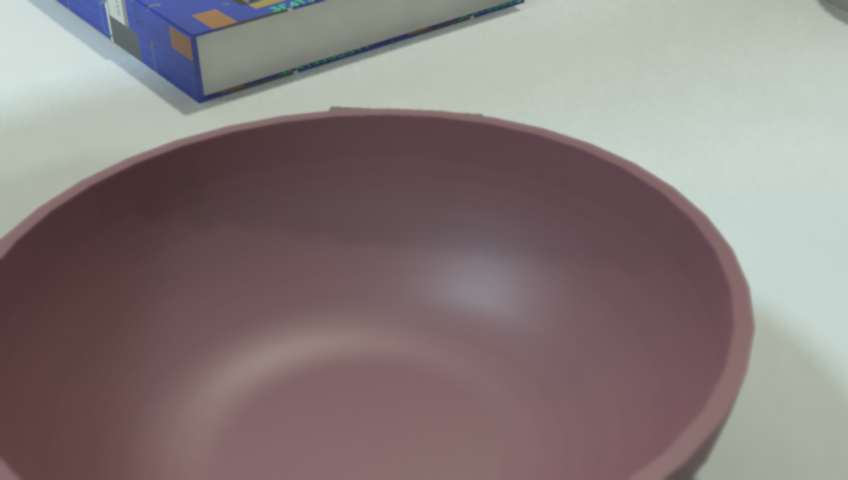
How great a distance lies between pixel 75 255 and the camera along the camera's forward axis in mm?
222

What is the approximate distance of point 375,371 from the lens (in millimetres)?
234

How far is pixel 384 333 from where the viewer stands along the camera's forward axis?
243 mm

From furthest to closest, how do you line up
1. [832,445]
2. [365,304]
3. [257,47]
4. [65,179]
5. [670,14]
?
[670,14], [257,47], [65,179], [365,304], [832,445]

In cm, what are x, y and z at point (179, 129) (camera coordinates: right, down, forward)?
(-6.9, -3.1, 33.5)

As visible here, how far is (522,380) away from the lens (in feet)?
0.751

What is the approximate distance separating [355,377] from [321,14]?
16.4cm

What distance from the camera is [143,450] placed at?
211mm

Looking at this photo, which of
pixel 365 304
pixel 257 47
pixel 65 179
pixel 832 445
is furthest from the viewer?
pixel 257 47

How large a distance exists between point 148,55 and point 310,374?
17.1 cm

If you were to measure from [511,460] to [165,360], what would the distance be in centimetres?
6.9

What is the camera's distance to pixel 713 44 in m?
0.375

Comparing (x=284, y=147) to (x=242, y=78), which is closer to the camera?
(x=284, y=147)

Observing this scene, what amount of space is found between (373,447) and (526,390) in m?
0.032

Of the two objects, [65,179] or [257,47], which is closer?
[65,179]

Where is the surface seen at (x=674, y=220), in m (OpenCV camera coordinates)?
(0.045, -0.003, 0.213)

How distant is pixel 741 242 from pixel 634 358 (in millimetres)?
75

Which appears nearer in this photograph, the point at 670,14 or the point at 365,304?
the point at 365,304

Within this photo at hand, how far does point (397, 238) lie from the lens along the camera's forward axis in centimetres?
25.0

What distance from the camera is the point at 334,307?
246mm

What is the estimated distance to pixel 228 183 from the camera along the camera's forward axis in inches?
9.61

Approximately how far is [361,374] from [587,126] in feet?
0.414

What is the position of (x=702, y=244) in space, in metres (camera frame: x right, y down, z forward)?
(0.048, 0.001, 0.204)
